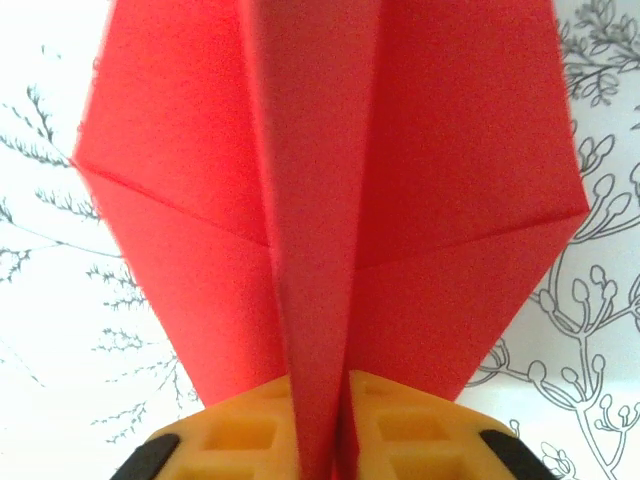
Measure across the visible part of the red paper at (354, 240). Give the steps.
Physical span ≈ 9.4 cm
Edge pixels: (118, 240), (565, 240)
Span in the image = 565 − 118 = 447 px
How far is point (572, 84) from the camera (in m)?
0.074
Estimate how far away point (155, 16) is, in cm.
7.1
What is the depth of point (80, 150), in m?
0.078
